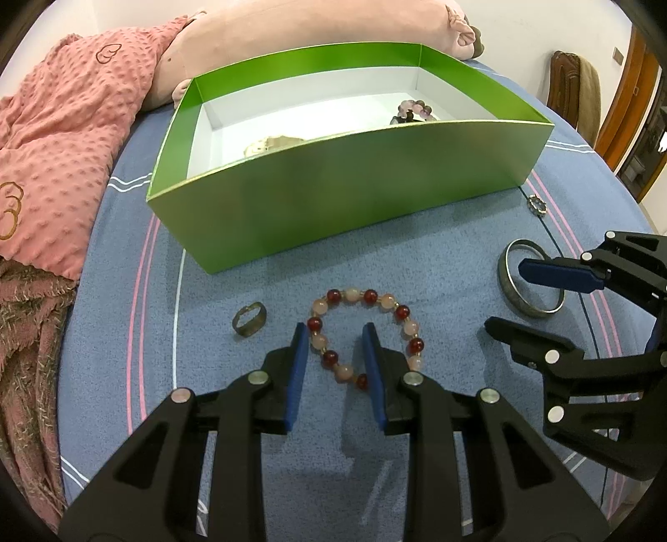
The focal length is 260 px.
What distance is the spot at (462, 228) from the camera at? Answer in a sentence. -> From the lens, the spot at (462, 228) is about 16.1cm away.
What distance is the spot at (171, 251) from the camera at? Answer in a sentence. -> From the lens, the spot at (171, 251) is about 16.2cm away.
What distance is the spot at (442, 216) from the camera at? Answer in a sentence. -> From the lens, the spot at (442, 216) is about 16.7cm away.
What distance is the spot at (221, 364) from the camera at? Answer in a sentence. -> From the lens, the spot at (221, 364) is about 12.3cm away.
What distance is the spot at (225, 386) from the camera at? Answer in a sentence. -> From the lens, the spot at (225, 386) is about 11.7cm away.
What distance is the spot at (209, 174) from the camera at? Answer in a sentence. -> From the lens, the spot at (209, 174) is about 9.2cm away.
